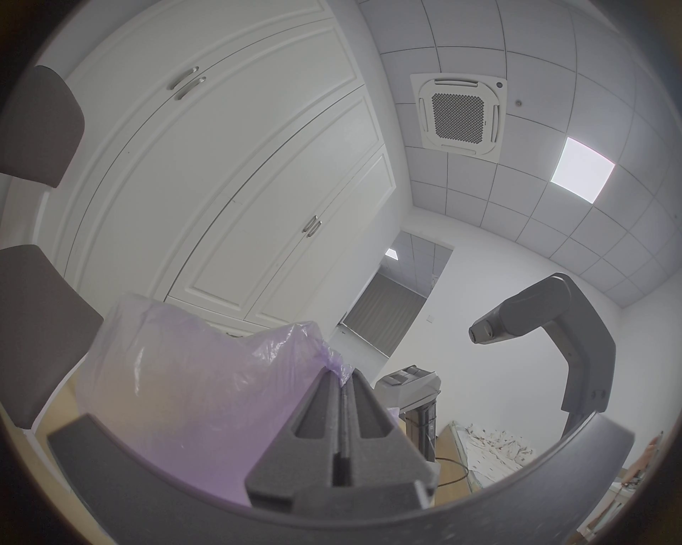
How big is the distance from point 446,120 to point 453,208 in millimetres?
1410

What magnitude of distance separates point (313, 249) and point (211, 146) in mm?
694

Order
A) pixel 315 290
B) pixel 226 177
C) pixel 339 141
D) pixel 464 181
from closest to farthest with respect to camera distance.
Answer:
pixel 226 177 → pixel 339 141 → pixel 315 290 → pixel 464 181

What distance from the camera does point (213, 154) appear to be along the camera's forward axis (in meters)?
0.47

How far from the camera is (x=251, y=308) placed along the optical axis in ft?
2.86

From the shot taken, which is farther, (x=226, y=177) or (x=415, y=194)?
(x=415, y=194)

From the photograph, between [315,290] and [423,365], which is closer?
[315,290]

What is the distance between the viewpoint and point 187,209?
486 mm

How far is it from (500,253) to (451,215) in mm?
983

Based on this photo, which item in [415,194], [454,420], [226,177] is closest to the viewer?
[226,177]

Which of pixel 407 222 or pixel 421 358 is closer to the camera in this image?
pixel 421 358

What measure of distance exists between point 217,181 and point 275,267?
0.47 m

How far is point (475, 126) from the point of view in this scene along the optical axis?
48.43 inches

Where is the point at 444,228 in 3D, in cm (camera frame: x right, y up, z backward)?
(166.4, 71.9, -267.9)

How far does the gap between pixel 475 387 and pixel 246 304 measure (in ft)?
8.37

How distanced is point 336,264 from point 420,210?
250.8cm

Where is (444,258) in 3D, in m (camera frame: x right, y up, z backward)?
(2.300, 0.330, -3.743)

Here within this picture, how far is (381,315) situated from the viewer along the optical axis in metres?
5.75

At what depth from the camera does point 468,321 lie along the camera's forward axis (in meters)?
2.02

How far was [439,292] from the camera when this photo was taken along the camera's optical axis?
2.35 m

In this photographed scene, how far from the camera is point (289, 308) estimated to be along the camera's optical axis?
1085 mm

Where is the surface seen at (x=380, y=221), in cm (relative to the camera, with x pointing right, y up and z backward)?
(53.5, 70.6, -242.8)

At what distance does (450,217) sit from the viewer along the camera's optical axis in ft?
8.82
